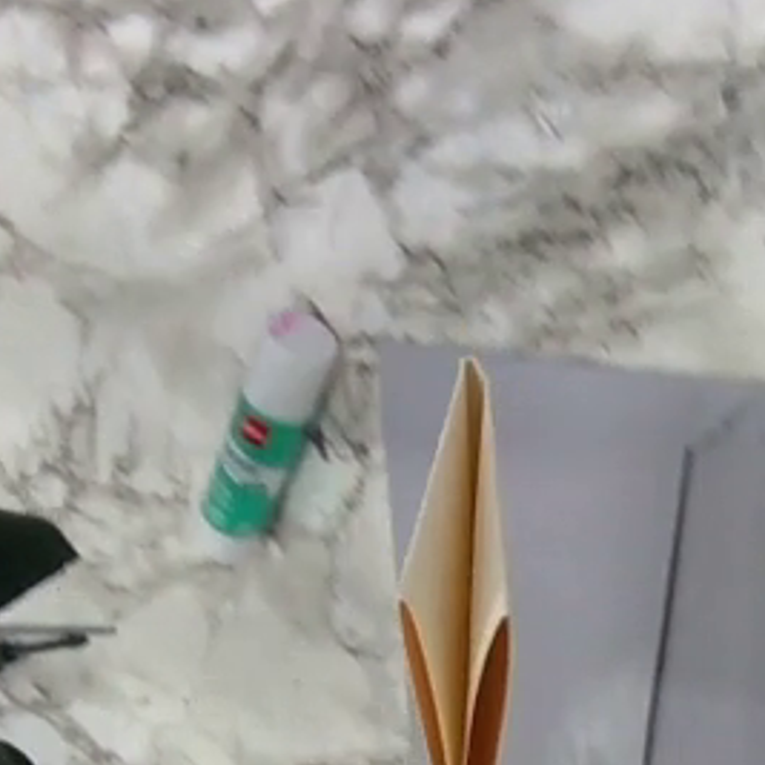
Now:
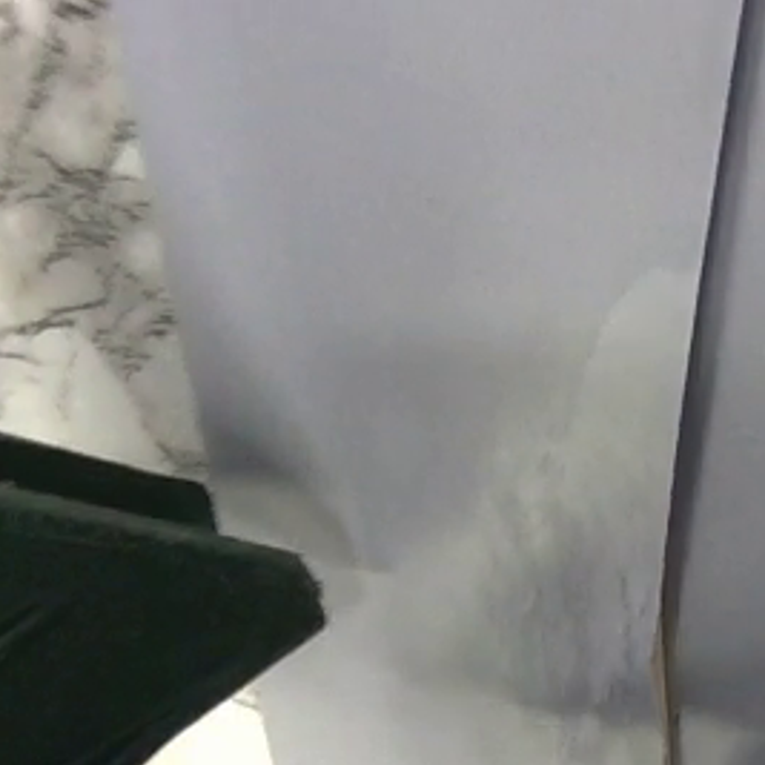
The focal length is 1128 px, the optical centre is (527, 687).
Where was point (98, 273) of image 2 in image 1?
[376, 117]
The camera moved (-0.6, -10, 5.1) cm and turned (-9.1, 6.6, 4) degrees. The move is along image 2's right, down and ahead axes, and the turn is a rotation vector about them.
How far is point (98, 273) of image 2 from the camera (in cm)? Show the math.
In image 1: (376, 117)
Lens distortion: small
Without the rotation = (376, 117) rotated by (9.1, -6.6, -4) degrees = (166, -130)
Parallax in y = -130 - 273 = -403 px
Pixels from centre = -130 - 687 = -817 px
Depth = (focal length · move down - pixels from centre · move ahead) / parallax = (1128 · (-10) - (-817) · 5.1) / (-403) = (-11280 - (-4166.7)) / (-403) = -7113.3 / (-403) = 17.7 cm
